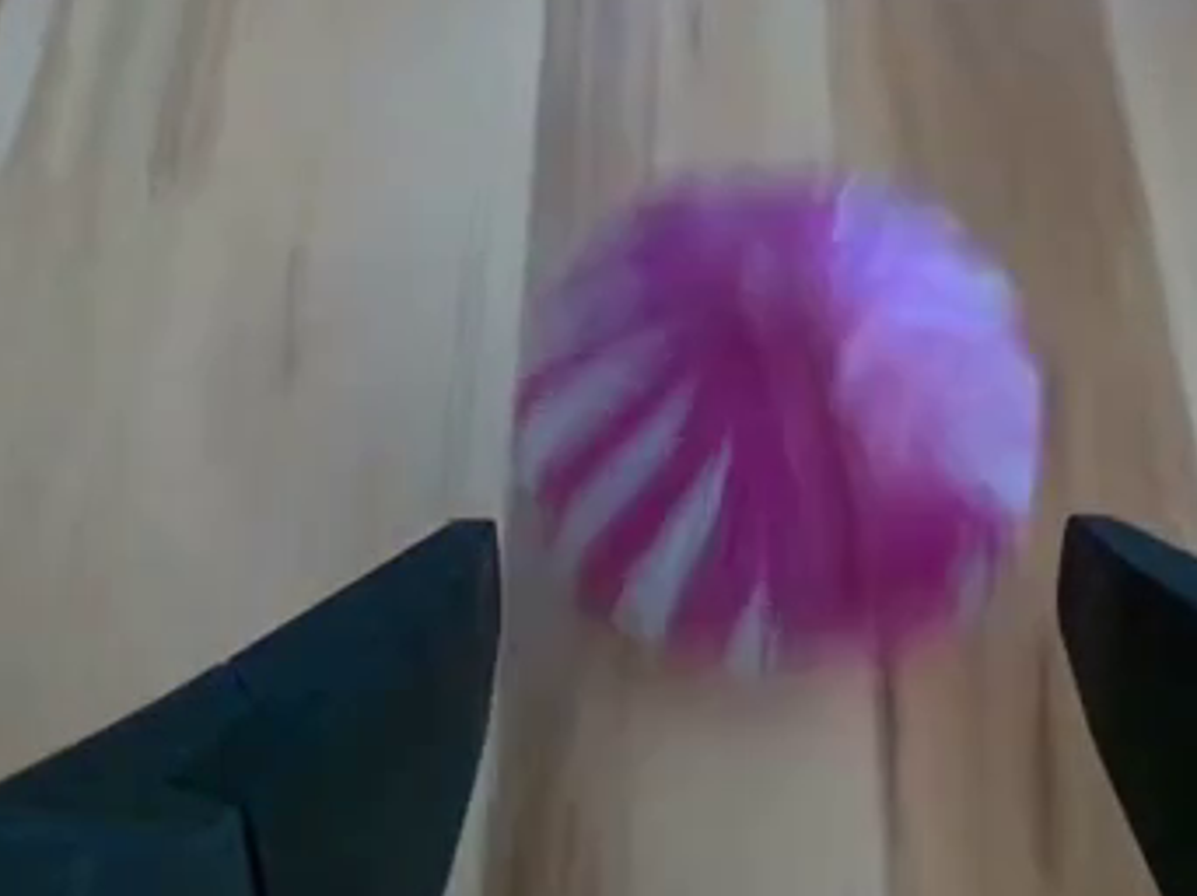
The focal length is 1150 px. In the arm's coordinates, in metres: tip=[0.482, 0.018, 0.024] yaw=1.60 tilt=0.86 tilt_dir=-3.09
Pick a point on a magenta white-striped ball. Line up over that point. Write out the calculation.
Magenta white-striped ball: at (778, 421)
Going straight down, the gripper lands at: (801, 582)
Offset right in the image ≈ -0.002 m
Offset up in the image ≈ 0.014 m
Image right, in the arm's axes = (cos(yaw), sin(yaw)) = (cos(1.60), sin(1.60)) = (-0.029, 1.000)
Image up, in the arm's axes = (-sin(yaw), cos(yaw)) = (-1.000, -0.029)
Move = offset right × image right + offset up × image up = -0.002 × (-0.029, 1.000) + 0.014 × (-1.000, -0.029) = (-0.014, -0.002) m
Goal = tip + move = (0.482, 0.018) + (-0.014, -0.002) = (0.468, 0.016) m
Length of the move = √((-0.014)² + (-0.002)²) = 0.014 m
Lined up already (within 0.02 m)? 0.014 < 0.02, so yes
